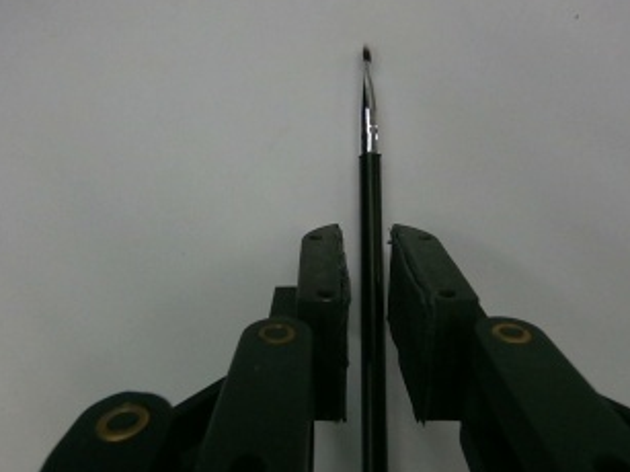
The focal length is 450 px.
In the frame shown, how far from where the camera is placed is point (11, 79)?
0.14 m

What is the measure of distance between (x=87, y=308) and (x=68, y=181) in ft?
0.12

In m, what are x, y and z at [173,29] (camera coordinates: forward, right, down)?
(0.140, -0.044, -0.064)

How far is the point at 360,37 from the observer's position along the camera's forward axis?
0.442 ft

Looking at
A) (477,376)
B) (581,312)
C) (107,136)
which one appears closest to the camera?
(477,376)

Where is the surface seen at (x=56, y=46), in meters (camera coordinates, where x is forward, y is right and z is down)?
(0.140, -0.081, -0.059)

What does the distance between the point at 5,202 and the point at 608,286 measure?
0.533ft

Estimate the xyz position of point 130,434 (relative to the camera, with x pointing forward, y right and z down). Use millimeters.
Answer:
(54, -22, 24)

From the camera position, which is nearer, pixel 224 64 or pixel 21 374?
pixel 21 374

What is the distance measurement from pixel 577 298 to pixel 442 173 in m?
0.05

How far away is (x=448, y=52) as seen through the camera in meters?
0.13

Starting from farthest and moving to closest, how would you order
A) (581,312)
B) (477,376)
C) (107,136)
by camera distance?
1. (107,136)
2. (581,312)
3. (477,376)

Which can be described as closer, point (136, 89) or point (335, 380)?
point (335, 380)

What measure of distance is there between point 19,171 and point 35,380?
0.193ft

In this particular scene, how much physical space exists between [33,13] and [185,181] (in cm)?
8.1

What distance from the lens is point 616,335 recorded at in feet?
0.35

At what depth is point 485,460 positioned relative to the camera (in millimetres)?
64

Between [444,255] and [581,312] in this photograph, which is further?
[581,312]

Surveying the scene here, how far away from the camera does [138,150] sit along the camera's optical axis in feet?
0.42

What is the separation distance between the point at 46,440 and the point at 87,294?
3.5cm

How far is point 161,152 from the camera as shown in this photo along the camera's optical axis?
0.418 ft

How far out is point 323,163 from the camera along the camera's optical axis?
124 millimetres

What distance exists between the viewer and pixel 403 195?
0.392 ft
